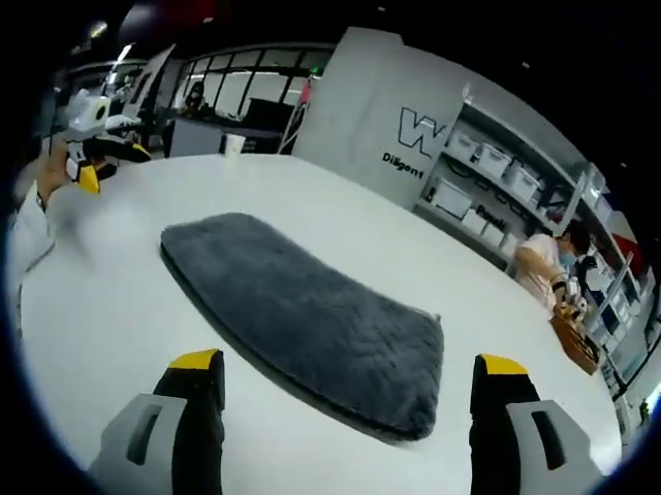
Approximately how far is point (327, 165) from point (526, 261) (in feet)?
7.961

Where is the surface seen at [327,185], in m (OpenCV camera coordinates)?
(-0.051, -0.271, 0.796)

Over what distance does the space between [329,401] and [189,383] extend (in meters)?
0.138

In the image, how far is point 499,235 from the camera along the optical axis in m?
1.904

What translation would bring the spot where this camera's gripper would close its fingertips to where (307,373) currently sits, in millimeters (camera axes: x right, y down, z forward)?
(-39, 40, 31)

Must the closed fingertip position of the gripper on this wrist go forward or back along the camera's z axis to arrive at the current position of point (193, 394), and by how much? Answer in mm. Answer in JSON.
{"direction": "back", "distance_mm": 68}

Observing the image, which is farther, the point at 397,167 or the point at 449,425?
the point at 397,167

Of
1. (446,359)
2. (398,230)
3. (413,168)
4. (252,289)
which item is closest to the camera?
(252,289)

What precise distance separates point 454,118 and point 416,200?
2.994 ft

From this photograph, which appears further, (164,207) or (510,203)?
(510,203)

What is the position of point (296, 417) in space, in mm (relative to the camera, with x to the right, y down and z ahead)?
(-37, 133, 142)

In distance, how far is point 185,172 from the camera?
0.439m

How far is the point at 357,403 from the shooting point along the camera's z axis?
0.146 m

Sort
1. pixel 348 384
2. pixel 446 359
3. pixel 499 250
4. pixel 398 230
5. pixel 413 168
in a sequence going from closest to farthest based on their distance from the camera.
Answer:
1. pixel 348 384
2. pixel 446 359
3. pixel 398 230
4. pixel 499 250
5. pixel 413 168

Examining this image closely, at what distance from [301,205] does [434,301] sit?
1.217 feet

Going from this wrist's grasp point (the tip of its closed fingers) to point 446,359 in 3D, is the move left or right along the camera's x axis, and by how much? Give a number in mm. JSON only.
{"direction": "right", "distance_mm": 139}

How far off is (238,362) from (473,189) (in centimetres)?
276.1

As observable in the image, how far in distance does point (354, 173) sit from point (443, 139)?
49.91 inches

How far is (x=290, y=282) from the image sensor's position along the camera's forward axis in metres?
0.241

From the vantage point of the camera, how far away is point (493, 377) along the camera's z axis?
0.230 feet

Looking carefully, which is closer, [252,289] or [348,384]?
[348,384]

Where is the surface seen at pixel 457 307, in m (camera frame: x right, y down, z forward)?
(0.237, 0.105, 0.396)

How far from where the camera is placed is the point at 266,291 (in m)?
0.215

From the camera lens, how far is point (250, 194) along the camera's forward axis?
46.5 centimetres

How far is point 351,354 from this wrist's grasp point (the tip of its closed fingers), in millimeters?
65

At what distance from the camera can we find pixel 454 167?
2.173 metres

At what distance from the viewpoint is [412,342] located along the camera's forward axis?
21.3cm
